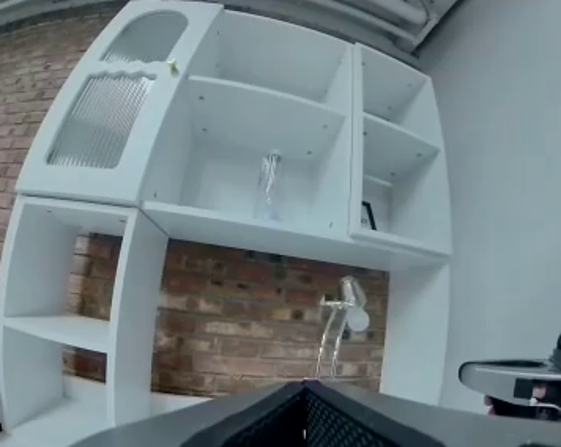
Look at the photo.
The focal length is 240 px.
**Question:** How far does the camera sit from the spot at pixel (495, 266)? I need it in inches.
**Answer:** approximately 24.6 in

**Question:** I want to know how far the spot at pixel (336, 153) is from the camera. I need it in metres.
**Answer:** approximately 0.592 m

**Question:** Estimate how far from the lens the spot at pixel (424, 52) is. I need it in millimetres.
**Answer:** approximately 1191 mm

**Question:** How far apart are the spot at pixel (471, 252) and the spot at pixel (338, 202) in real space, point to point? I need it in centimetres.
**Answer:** approximately 64.2 cm

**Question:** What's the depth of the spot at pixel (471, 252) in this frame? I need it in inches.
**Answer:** approximately 29.0 in

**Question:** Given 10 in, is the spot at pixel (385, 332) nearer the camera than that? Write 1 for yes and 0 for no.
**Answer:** 0

